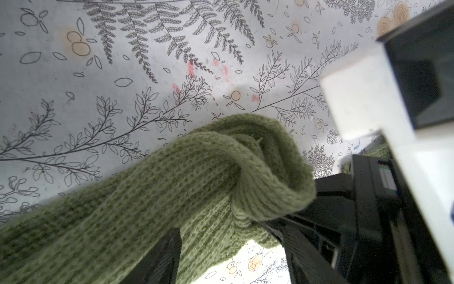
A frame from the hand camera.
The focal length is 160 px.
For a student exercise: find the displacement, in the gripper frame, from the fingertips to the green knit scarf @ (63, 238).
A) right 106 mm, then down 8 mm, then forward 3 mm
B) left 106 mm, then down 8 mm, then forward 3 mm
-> B
